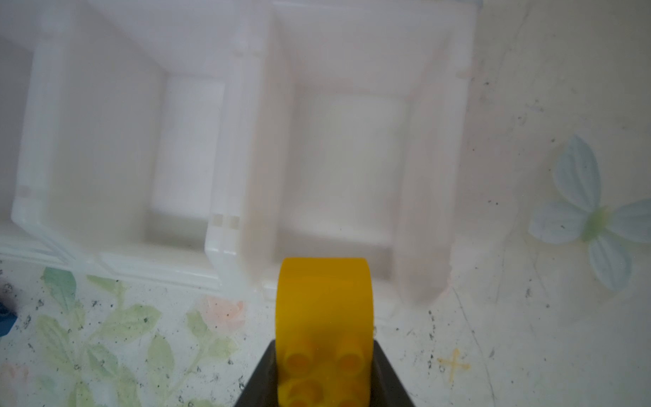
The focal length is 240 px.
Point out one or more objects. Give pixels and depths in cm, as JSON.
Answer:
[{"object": "yellow lego", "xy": [323, 293], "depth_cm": 7.4}, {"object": "end container", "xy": [358, 47], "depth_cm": 15.6}]

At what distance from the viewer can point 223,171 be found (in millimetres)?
131

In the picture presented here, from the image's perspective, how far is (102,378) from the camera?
0.210 meters

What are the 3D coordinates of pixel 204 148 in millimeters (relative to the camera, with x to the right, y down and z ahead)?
(-108, -45, 212)

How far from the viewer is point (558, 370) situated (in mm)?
185

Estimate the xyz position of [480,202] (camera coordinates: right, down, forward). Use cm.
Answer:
(12.8, -0.1, 19.8)

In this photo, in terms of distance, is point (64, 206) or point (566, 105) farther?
point (566, 105)

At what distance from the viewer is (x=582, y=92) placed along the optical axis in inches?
7.81

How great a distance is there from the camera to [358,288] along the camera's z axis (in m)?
0.075

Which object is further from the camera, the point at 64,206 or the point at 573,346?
the point at 573,346

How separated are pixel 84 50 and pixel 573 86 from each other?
356mm

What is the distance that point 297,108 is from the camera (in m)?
0.204

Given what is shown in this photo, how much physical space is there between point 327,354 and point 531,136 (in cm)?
23.2

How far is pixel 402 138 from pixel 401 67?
5.1cm

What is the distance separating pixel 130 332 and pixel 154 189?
0.405ft

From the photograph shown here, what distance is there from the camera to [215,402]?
20.2 centimetres

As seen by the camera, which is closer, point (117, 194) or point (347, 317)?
point (347, 317)

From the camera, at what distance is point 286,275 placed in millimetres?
78
